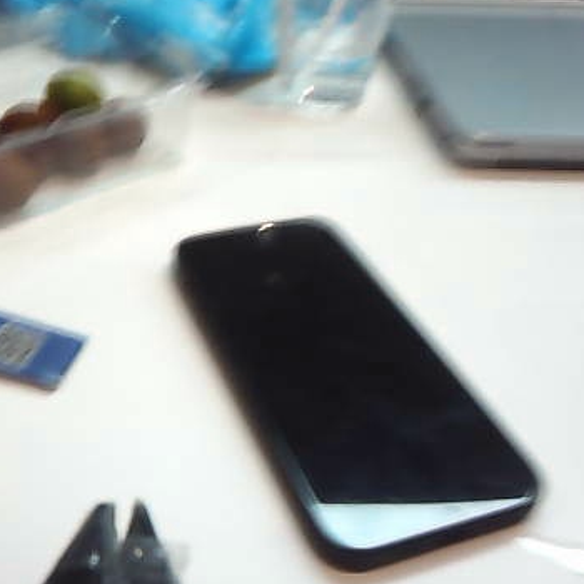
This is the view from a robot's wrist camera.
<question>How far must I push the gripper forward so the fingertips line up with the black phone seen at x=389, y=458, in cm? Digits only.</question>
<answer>11.9</answer>
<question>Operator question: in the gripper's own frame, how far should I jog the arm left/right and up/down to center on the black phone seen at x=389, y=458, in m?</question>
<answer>right 0.072; down 0.108</answer>
